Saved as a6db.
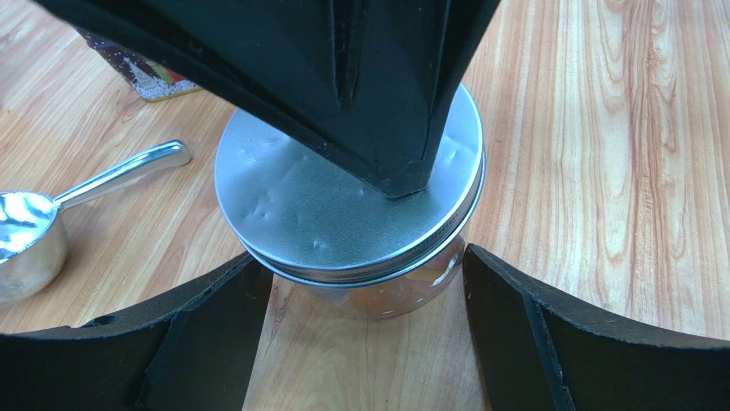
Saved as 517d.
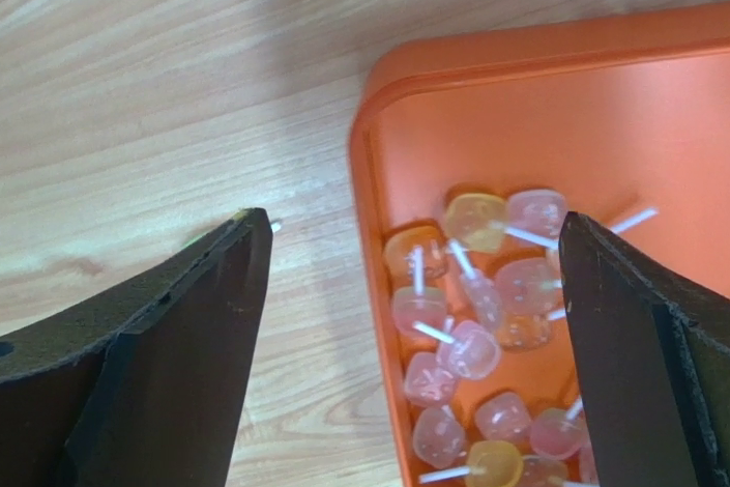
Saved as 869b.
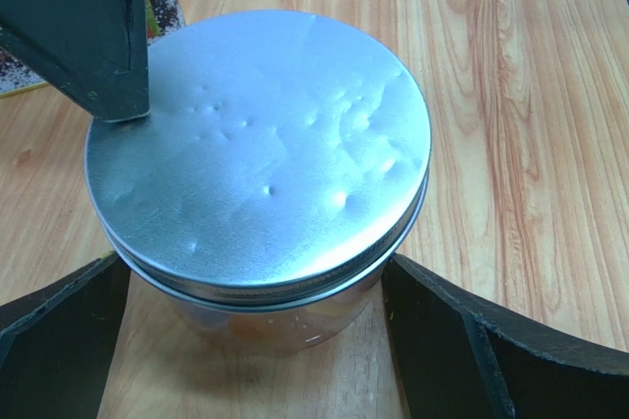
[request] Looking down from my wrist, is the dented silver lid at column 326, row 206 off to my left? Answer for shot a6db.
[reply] Yes
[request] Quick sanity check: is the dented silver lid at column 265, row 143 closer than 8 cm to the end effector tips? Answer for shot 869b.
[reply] Yes
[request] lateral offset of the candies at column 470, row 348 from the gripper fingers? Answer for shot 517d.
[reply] Right: 2.1 cm
